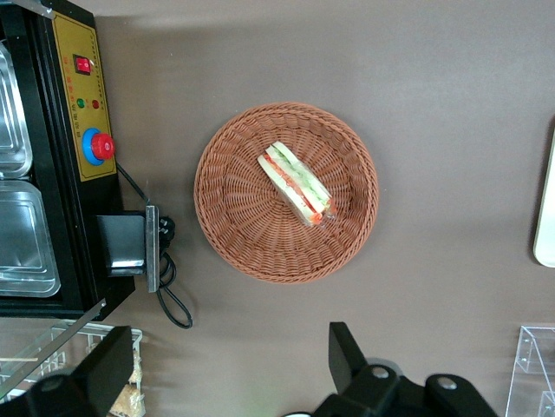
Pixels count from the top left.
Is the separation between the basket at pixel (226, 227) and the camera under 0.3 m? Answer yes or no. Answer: no
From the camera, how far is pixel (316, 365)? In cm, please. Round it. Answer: Estimated at 67 cm.
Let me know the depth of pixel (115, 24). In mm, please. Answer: Estimated at 542 mm.
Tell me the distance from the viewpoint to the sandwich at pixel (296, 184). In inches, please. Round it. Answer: It's 19 in away.
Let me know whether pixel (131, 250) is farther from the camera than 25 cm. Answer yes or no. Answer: yes
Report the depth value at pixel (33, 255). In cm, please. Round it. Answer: Somewhere near 53 cm.
